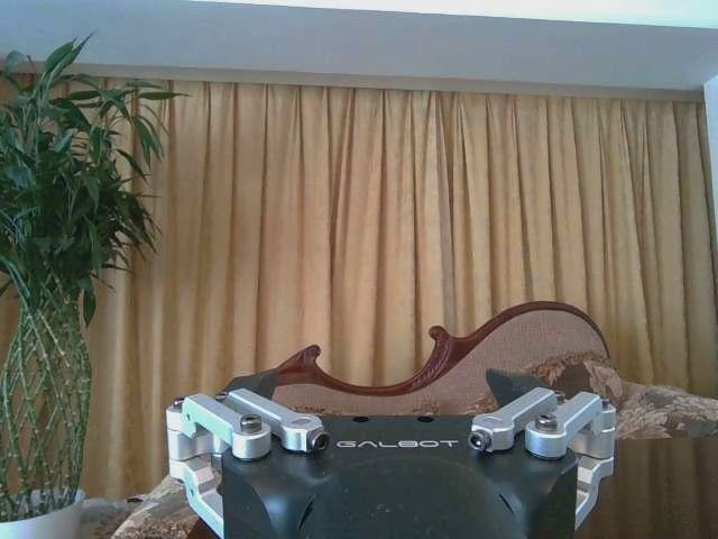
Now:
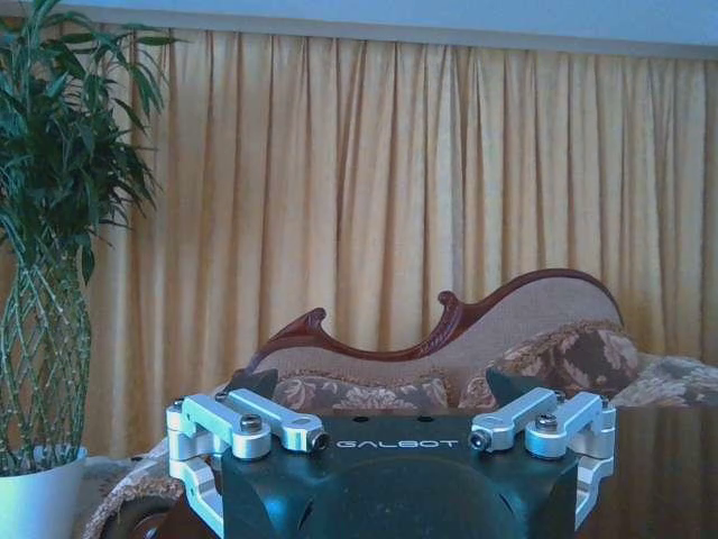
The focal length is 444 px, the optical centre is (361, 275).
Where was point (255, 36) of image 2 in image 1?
[250, 86]
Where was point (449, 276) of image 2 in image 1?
[440, 311]
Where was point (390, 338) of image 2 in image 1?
[384, 373]
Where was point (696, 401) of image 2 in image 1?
[676, 430]
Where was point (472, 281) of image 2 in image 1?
[463, 315]
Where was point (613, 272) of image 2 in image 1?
[598, 303]
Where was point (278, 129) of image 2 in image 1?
[273, 172]
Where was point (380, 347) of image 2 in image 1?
[375, 382]
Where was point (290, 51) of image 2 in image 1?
[283, 99]
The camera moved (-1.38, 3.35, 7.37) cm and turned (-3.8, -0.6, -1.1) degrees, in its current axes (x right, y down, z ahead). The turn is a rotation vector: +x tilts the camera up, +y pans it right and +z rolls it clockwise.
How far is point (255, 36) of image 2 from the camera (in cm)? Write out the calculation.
Match in image 1: (250, 86)
Lens distortion: small
With the camera's turn undone = (250, 86) rotated by (3.8, 0.6, 1.1) degrees = (256, 49)
Parallax in y = 49 − 36 = 13 px
Pixels from centre = 49 − 275 = -226 px
Depth = (focal length × move down − pixels from centre × move ahead) / parallax = (444 × 3.35 − (-226) × 7.37) / 13 = (1487.4 − (-1665.62)) / 13 = 3153.02 / 13 = 242.5 cm
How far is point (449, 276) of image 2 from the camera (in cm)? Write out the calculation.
Match in image 1: (440, 311)
Lens distortion: small
With the camera's turn undone = (440, 311) rotated by (3.8, 0.6, 1.1) degrees = (444, 283)
Parallax in y = 283 − 276 = 7 px, too small to triangulate
Depth ≈ 241.0 cm
